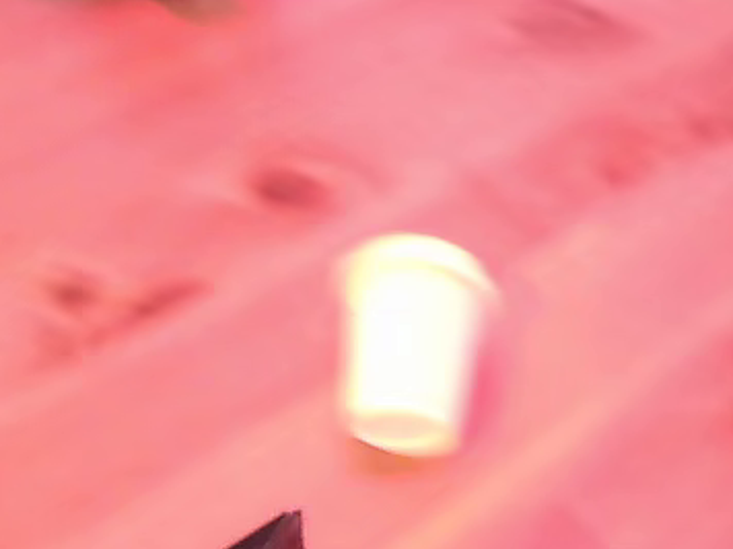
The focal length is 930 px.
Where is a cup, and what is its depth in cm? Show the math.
Pixel: (421, 297)
Endpoints: (419, 235), (419, 455)
Apparent size = 455 − 235 = 220 px
Physical size ≈ 5.0 cm
Depth = focal length × physical size ÷ apparent size = 930 × 5.0 ÷ 220 = 21.1 cm
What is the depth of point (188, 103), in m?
0.308
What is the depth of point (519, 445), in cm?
22.1
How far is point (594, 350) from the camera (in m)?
0.240
